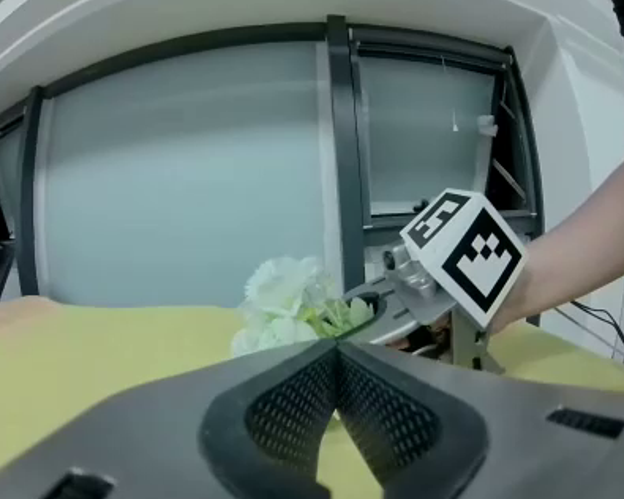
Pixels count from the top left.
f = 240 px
Q: Give me the range from the camera to the spot at (375, 63).
A: 34.8 inches.
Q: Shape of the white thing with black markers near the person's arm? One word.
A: cube
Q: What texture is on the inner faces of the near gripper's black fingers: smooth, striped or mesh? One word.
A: mesh
Q: Is the flowers at pixel (281, 300) in excess of 2.9 inches from the lens? Reply YES or NO.
A: YES.
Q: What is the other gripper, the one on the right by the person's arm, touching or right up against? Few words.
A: pale artificial-looking flowers
Q: In this picture, how far from the camera is the spot at (351, 141)?
A: 29.8 inches.
Q: How far is the spot at (515, 196) from me, looking through this camera?
A: 35.6 inches.
